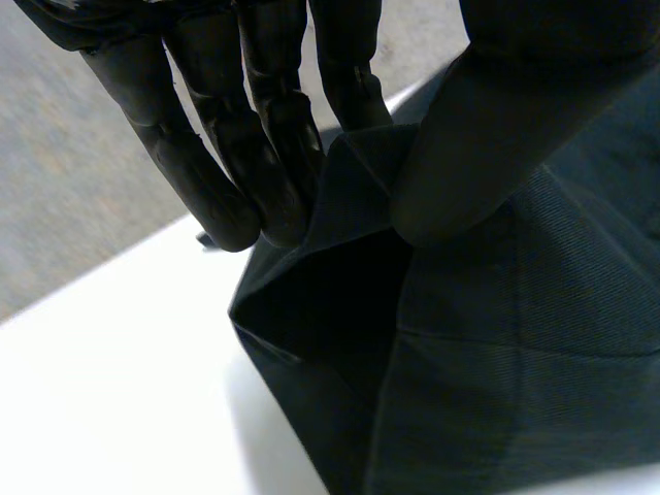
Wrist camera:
- Estimate the true distance between pixel (x=32, y=268) and pixel (x=431, y=31). Give it in centimetres.
- around 74.7 cm
- Can you measure pixel (x=5, y=108) to pixel (x=78, y=240) (centimetres)?
- around 19.0 cm
- From this vantage point, how far off is pixel (x=79, y=207) (centimetres)?
- around 58.0 cm
- Estimate how far from the lens pixel (x=420, y=32) is. Give it in centimetres.
- around 69.8 cm
